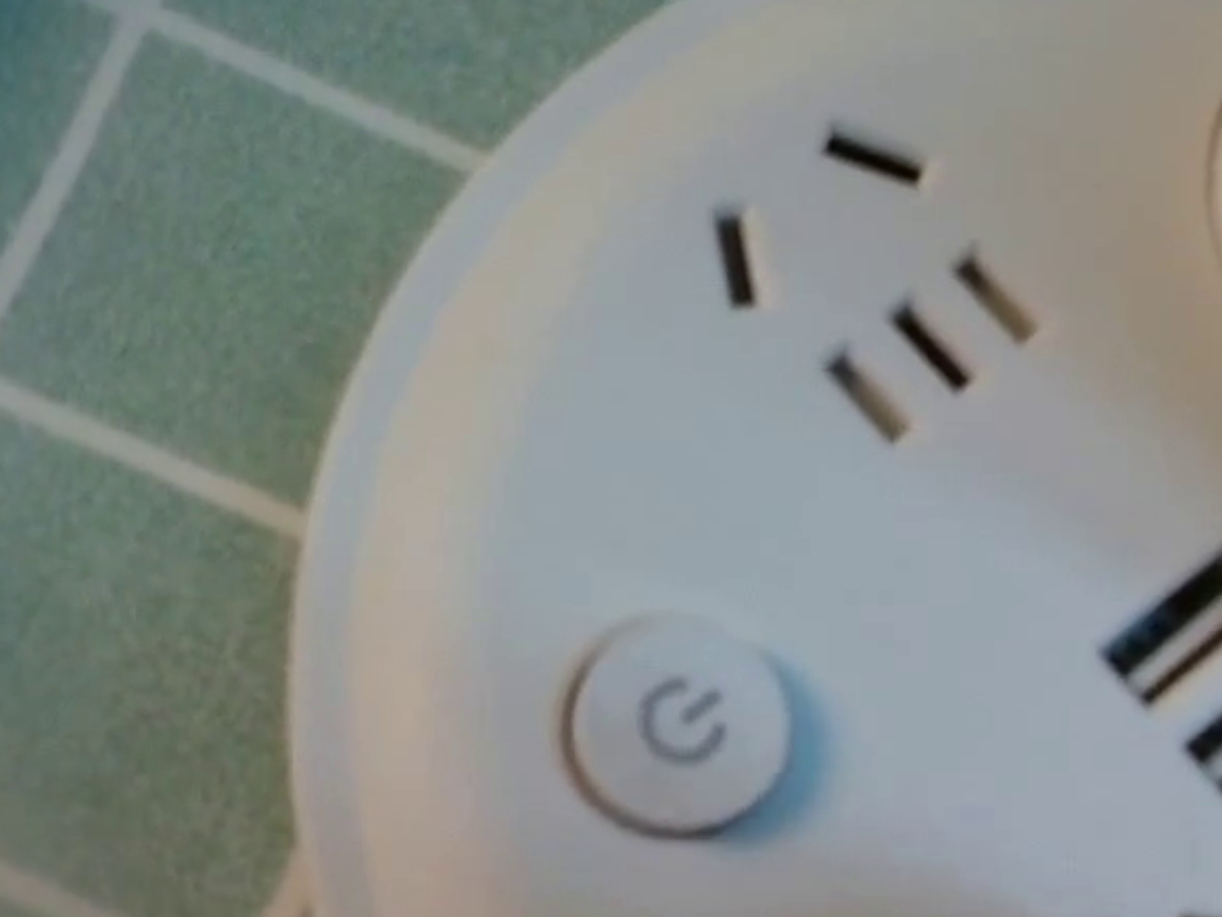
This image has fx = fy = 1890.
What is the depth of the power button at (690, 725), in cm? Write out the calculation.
Physical size ≈ 1.5 cm
Edge pixels: (569, 725), (790, 725)
Size in the image = 790 - 569 = 221 px
Depth = focal length * physical size / size in the image = 1890 * 1.5 / 221 = 12.8 cm
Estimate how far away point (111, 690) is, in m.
0.160
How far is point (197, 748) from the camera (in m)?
0.160
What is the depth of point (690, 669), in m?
0.130
